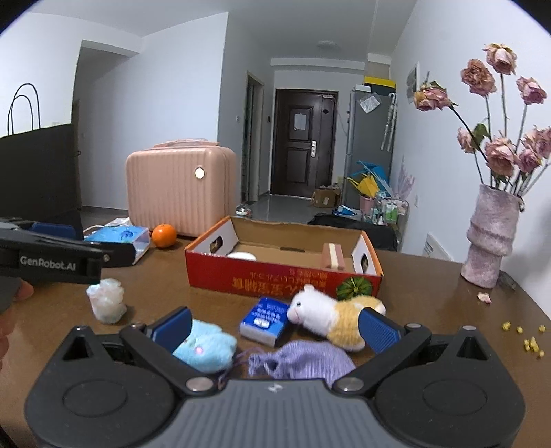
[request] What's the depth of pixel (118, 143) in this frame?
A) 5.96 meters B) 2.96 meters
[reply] B)
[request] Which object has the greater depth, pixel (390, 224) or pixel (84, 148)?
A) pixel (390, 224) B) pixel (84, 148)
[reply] B)
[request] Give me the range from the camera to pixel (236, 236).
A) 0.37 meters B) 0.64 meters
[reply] B)
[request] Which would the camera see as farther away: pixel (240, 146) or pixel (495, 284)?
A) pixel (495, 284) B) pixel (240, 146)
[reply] B)
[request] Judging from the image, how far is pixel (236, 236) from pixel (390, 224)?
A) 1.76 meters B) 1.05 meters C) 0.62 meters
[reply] A)
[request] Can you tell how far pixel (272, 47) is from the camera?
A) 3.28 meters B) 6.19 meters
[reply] A)
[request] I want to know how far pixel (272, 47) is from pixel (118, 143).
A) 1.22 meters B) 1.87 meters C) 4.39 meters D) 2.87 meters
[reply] D)
